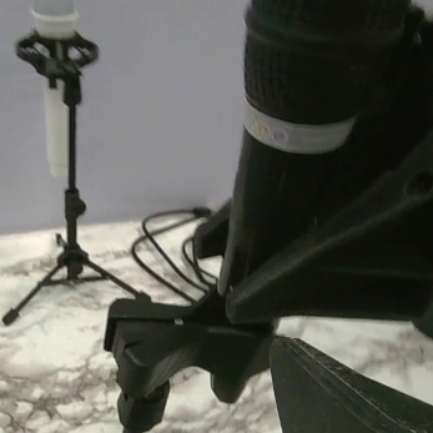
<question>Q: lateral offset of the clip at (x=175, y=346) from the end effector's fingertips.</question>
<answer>Right 1.6 centimetres.</answer>
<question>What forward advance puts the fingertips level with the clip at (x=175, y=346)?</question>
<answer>3.7 centimetres.</answer>
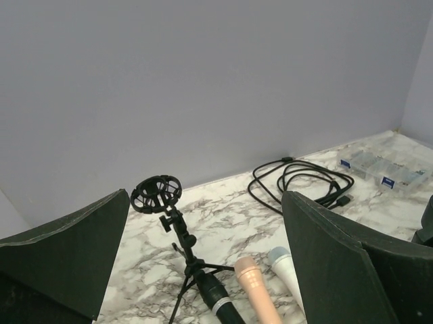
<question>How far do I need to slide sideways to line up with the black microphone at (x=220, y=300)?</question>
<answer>Right 1.0 centimetres.</answer>
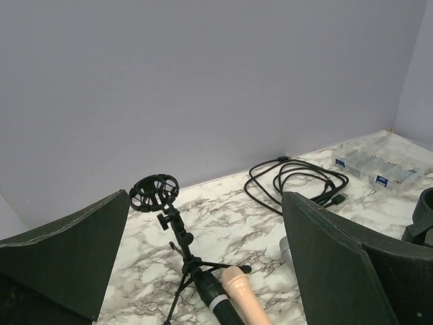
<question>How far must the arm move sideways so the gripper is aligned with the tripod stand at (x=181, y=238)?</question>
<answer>Left 5.5 centimetres.</answer>
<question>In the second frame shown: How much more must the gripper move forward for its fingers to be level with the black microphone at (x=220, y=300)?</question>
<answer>3.0 centimetres.</answer>
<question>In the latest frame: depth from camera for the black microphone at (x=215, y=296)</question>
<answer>46.0 centimetres.</answer>
